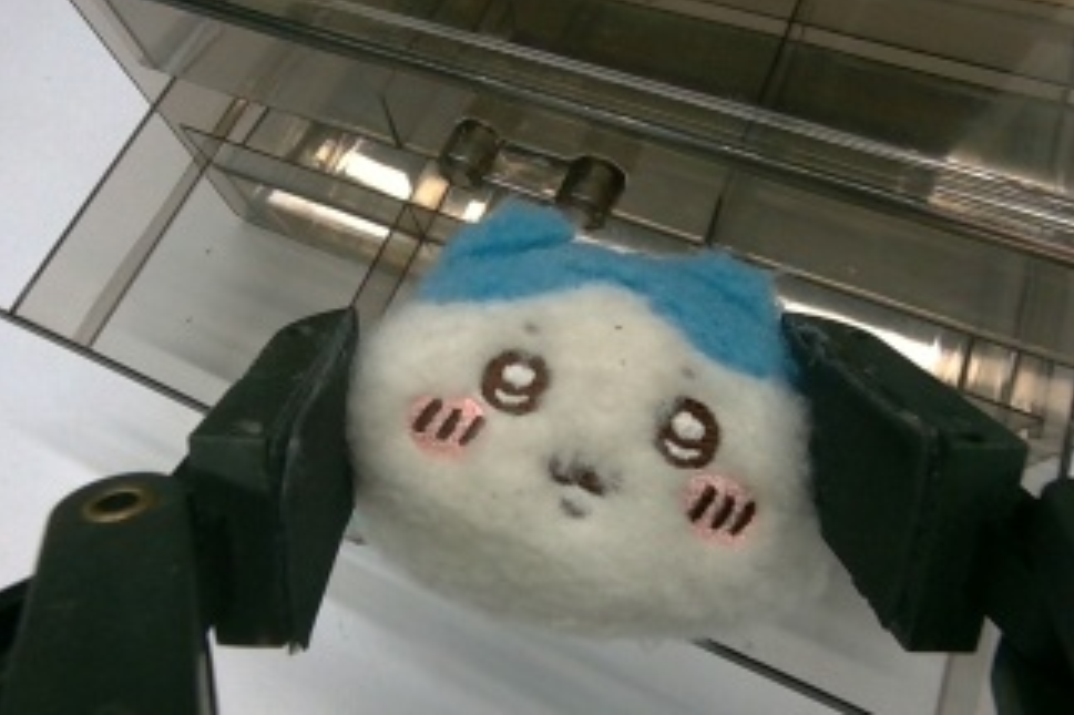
From the viewpoint of this photo, the small white plush toy at pixel [583, 457] is 6.9 centimeters away.
A gripper closing on the small white plush toy at pixel [583, 457] needs an opening of about 4.9 centimeters.
